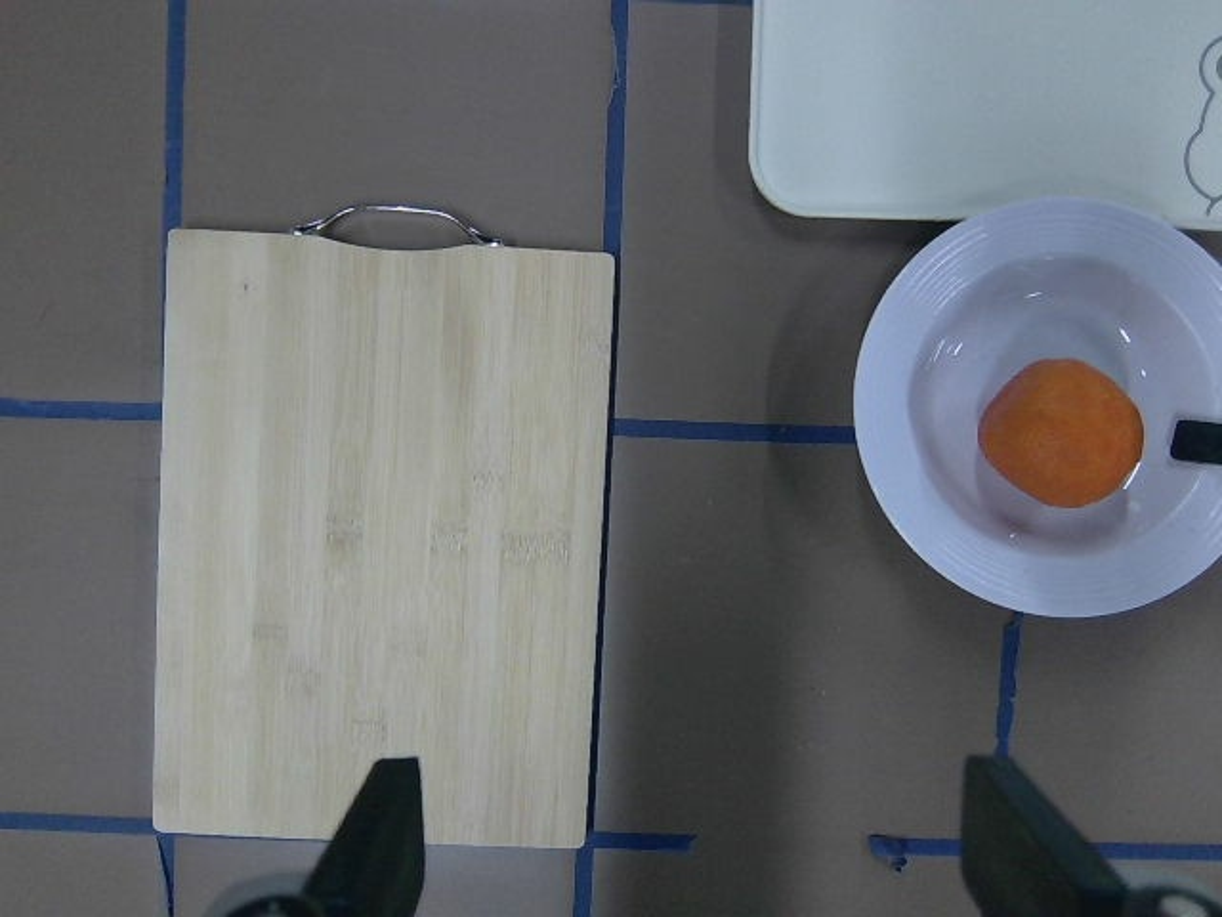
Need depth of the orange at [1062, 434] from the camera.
45 centimeters
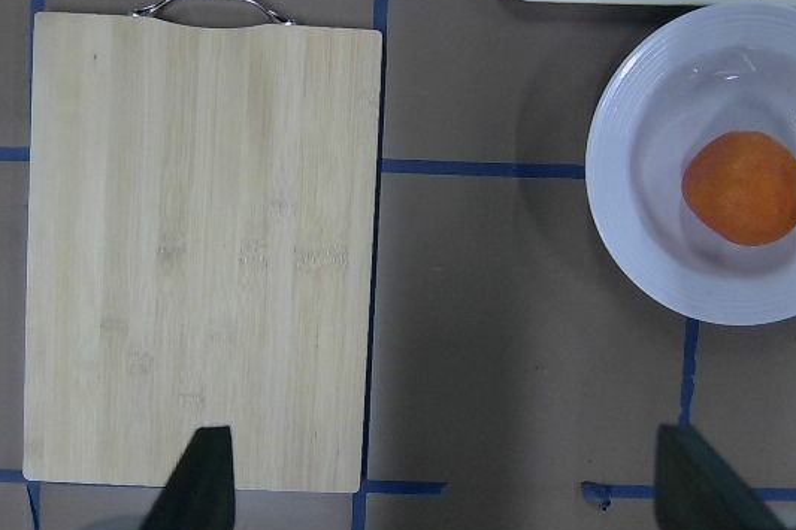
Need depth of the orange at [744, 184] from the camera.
44 centimeters
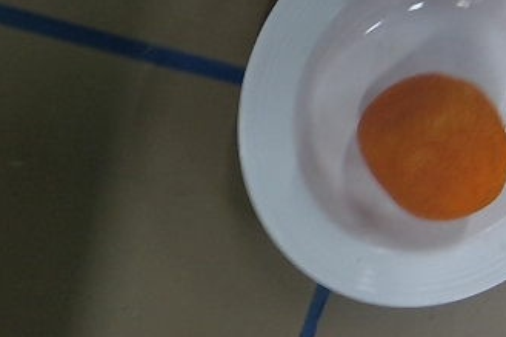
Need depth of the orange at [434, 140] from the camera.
34 centimeters
